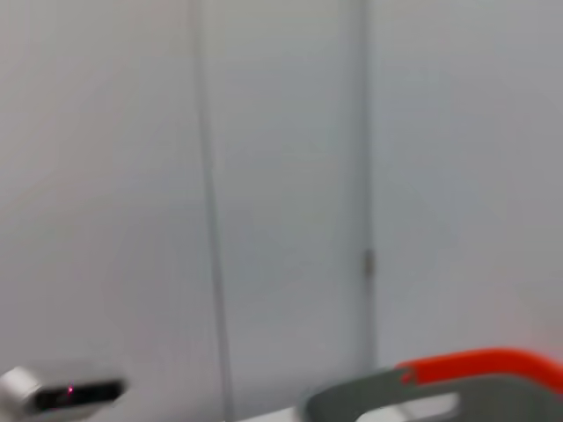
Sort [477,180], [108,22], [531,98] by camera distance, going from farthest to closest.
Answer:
[108,22], [477,180], [531,98]

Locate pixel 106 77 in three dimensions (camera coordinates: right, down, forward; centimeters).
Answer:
(-24.5, -18.2, 72.6)

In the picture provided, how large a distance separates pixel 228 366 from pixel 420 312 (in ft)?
1.07

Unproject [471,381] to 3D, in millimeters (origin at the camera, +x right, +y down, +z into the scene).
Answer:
(185, 170, 540)

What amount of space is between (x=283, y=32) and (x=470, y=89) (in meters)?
0.30

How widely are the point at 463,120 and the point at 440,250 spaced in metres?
0.17

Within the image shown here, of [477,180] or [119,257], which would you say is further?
[119,257]

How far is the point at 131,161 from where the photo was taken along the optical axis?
0.76 metres

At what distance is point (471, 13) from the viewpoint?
572mm

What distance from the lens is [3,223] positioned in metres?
0.73

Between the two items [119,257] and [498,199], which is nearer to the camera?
[498,199]

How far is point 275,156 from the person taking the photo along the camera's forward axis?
0.80m

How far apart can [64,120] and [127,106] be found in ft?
0.28

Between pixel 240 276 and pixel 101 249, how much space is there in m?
0.21

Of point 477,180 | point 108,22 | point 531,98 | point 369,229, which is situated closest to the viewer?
point 531,98

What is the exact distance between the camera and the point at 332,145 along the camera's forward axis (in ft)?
2.68

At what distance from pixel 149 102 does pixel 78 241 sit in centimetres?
22.1

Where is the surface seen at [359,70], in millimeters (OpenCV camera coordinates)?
(107, -211, 794)

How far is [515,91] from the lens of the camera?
0.53 meters

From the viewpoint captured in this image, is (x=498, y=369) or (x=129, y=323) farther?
(x=129, y=323)

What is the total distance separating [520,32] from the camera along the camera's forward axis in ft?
1.68

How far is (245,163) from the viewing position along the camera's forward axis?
79.9 centimetres

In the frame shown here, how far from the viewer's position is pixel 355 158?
82.8 centimetres
